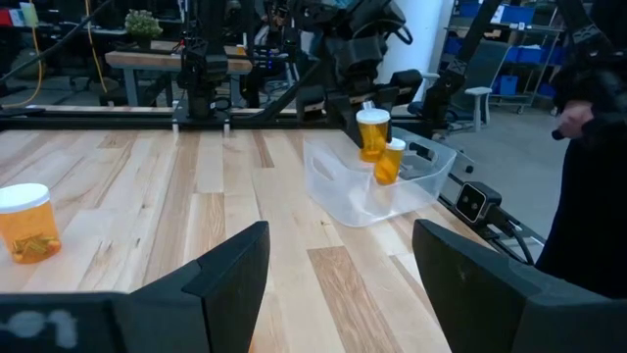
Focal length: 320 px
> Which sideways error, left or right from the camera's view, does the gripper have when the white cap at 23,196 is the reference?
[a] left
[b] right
b
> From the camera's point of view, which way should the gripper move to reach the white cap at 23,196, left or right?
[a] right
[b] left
b
